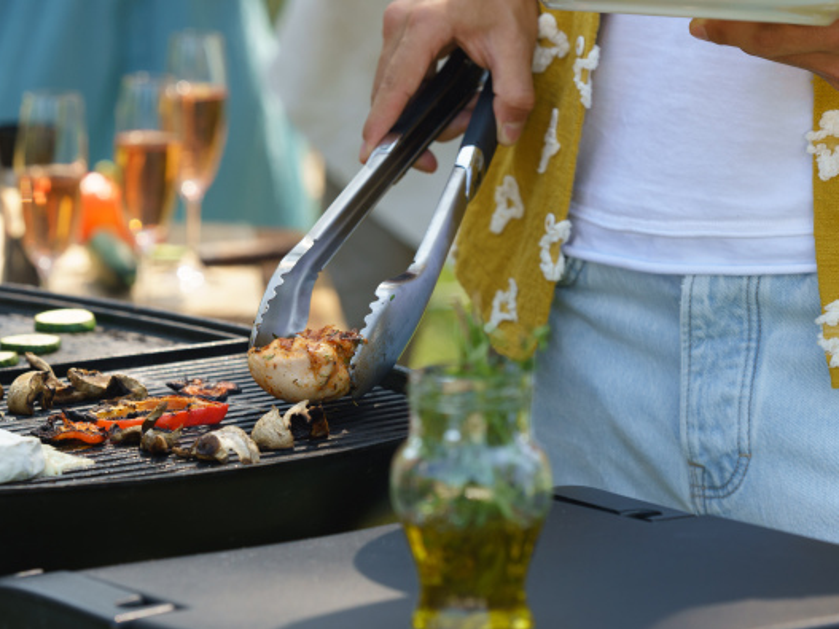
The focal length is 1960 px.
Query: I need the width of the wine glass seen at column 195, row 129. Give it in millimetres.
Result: approx. 63 millimetres
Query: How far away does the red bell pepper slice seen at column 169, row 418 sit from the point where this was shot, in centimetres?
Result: approx. 116.3 centimetres
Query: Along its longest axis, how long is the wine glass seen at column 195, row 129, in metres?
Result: approx. 0.261 metres
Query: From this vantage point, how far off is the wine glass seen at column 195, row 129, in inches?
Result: approx. 79.3 inches
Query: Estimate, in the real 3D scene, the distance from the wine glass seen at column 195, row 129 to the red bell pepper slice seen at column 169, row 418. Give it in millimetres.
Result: approx. 889 millimetres
